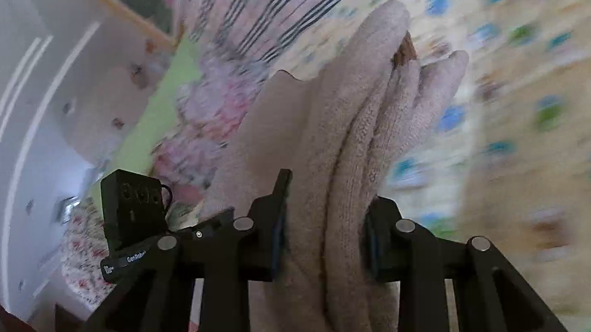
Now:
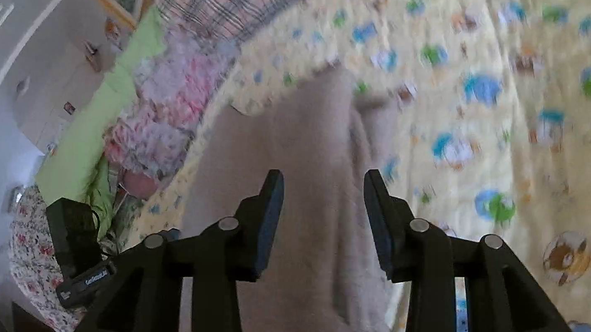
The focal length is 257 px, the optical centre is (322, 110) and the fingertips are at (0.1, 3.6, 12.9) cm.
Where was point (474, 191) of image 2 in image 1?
[422, 212]
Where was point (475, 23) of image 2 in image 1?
[448, 48]
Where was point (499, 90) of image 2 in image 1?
[459, 119]
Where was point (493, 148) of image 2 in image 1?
[444, 176]
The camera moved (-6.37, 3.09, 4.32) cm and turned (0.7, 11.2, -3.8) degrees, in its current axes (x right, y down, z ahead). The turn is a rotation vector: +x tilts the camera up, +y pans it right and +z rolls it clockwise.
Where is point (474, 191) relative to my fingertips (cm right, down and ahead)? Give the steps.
Match in image 1: (422, 212)
Lens distortion: too large to triangulate
Estimated depth ≈ 13.9 cm
Right of the camera ≈ 9.8 cm
Down from the camera ≈ 5.2 cm
From the fingertips = (right, down, depth) − fingertips = (9.8, 5.2, 13.9) − (0.1, 3.6, 12.9) = (9.7, 1.6, 1.0) cm
Would the fingertips close on that exact spot? no
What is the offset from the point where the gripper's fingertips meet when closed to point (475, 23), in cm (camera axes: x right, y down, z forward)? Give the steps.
Match in image 1: (448, 48)
Lens distortion: too large to triangulate
Estimated depth ≈ 19.8 cm
Right of the camera ≈ 14.2 cm
Down from the camera ≈ -8.1 cm
From the fingertips = (right, down, depth) − fingertips = (14.2, -8.1, 19.8) − (0.1, 3.6, 12.9) = (14.1, -11.7, 6.9) cm
Would the fingertips close on that exact spot? no
